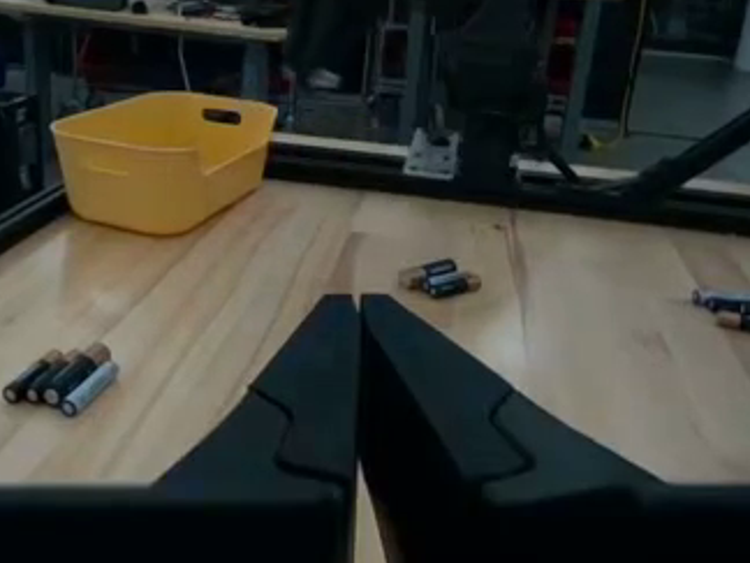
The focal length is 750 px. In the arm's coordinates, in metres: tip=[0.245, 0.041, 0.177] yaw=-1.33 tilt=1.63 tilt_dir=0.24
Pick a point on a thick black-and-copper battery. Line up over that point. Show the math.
Thick black-and-copper battery: at (96, 355)
Spot straight below the gripper: below the picture
Offset right in the picture: about -0.105 m
Offset up in the picture: about 0.279 m
Picture right, in the arm's axes = (cos(yaw), sin(yaw)) = (cos(-1.33), sin(-1.33)) = (0.238, -0.971)
Picture up, in the arm's axes = (-sin(yaw), cos(yaw)) = (0.971, 0.238)
Move = offset right * picture right + offset up * picture up = -0.105 * (0.238, -0.971) + 0.279 * (0.971, 0.238) = (0.246, 0.168) m
Target = tip + move = (0.245, 0.041) + (0.246, 0.168) = (0.491, 0.209) m
Distance to move = sqrt(0.246^2 + 0.168^2) = 0.298 m
Lined up already (within 0.02 m)? 0.298 >= 0.02, so no
